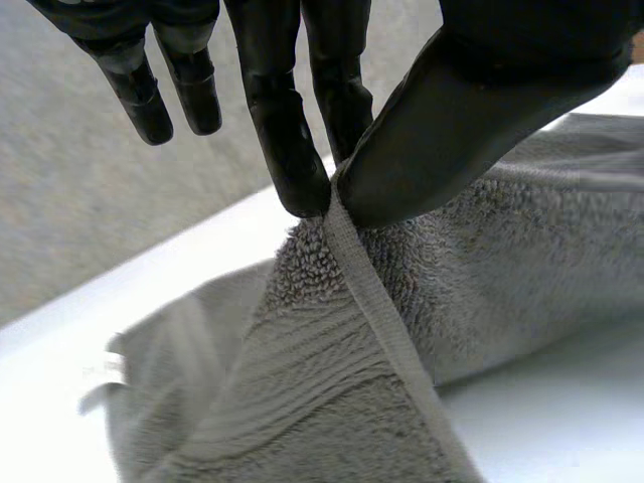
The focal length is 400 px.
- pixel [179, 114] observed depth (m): 0.68
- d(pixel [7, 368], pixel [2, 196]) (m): 0.25
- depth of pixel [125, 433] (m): 0.33
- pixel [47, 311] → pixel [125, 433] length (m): 0.37
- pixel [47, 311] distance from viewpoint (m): 0.59
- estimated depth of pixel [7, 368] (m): 0.47
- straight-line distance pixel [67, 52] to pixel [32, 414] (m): 0.50
